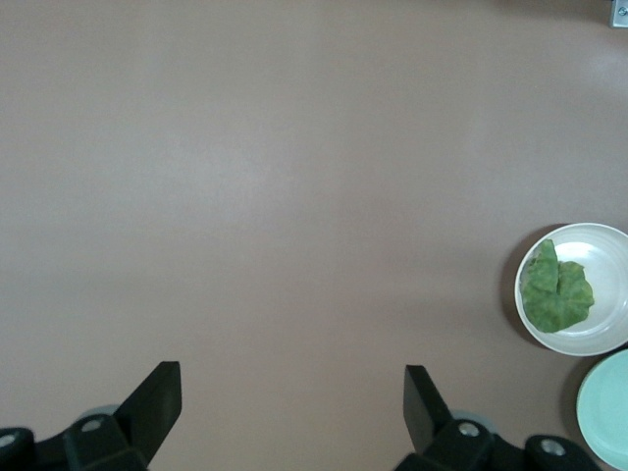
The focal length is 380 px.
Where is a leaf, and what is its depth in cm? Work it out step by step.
Location: (556, 291)
Edge pixels: (537, 248), (568, 326)
Span in the image = sqrt((568 - 537)^2 + (326 - 248)^2) = 84 px
Real span ≈ 12.9 cm
Depth = focal length * real span / span in the image = 380 * 12.9 / 84 = 58.4 cm
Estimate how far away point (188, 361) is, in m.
0.625
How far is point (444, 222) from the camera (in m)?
0.584
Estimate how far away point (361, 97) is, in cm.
57.8
